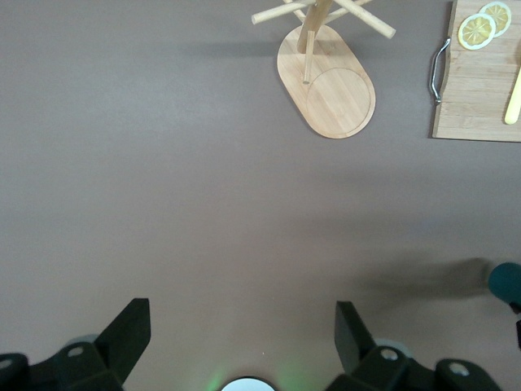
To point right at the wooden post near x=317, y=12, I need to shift 7.6 cm to the right and 26.7 cm up.
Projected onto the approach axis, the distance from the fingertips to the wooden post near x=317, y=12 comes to 23.8 cm.
